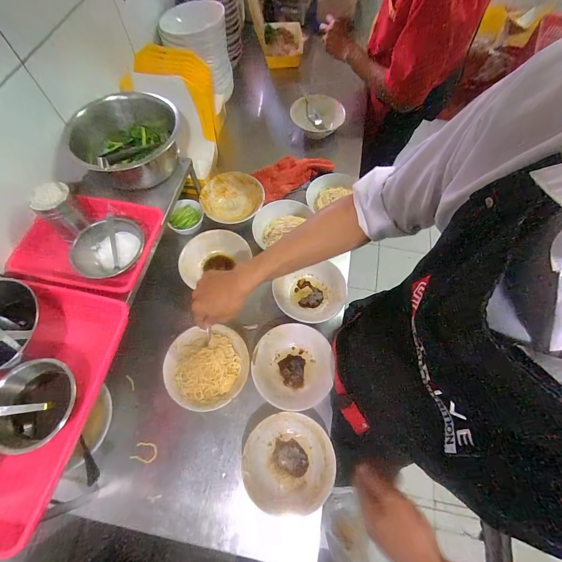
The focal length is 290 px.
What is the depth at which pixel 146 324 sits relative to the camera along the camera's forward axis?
63.6 centimetres

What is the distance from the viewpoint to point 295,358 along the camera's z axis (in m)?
0.602

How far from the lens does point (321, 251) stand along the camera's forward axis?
48.3 cm

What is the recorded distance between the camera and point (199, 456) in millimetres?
540

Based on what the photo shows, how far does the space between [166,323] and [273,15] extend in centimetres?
129.7

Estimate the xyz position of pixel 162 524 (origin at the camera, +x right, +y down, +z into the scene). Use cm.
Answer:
(-20.0, 41.0, 49.4)

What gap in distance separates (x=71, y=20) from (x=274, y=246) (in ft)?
2.105

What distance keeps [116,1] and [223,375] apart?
78.9 cm

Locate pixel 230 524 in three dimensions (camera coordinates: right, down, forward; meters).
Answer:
(-0.086, 0.412, 0.497)

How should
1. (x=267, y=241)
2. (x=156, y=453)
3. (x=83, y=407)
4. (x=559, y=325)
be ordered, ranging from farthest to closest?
1. (x=267, y=241)
2. (x=156, y=453)
3. (x=83, y=407)
4. (x=559, y=325)

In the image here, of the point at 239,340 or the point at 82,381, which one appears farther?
the point at 239,340

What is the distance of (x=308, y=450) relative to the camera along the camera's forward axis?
53.0 cm

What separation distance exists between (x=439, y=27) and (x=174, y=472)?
117.5cm

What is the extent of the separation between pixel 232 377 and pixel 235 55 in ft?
3.341

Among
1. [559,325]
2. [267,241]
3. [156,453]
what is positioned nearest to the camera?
[559,325]

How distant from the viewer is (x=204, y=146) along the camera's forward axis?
808 mm

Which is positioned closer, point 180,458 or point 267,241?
point 180,458

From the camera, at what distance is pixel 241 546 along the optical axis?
1.583ft

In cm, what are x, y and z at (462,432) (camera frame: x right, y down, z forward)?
(15.3, 12.7, 24.6)

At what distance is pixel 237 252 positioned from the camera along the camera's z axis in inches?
27.49

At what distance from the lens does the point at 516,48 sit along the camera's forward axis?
168.0cm

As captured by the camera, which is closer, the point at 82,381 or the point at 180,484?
the point at 82,381

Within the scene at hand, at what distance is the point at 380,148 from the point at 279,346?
779 mm
